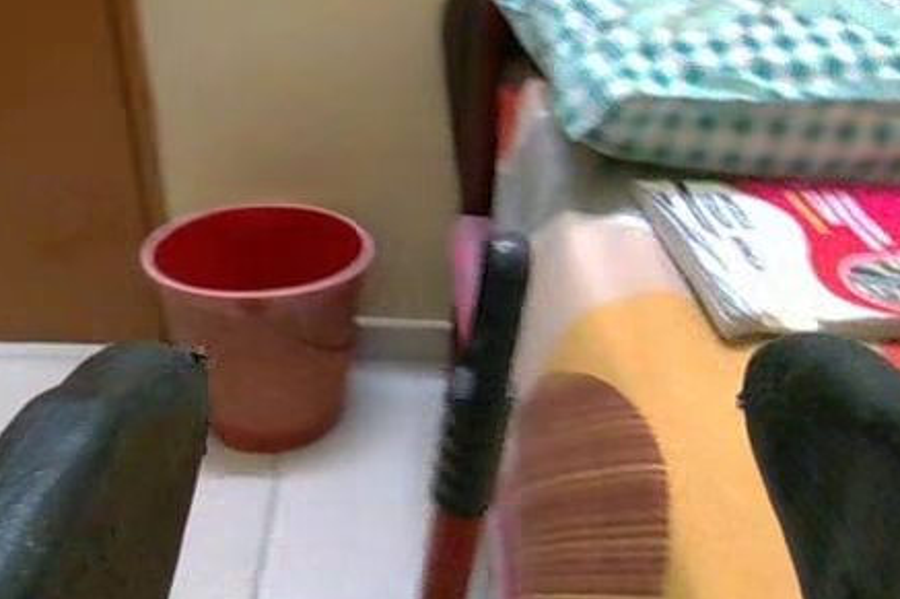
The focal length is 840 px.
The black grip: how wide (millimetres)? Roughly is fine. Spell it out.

seventeen millimetres

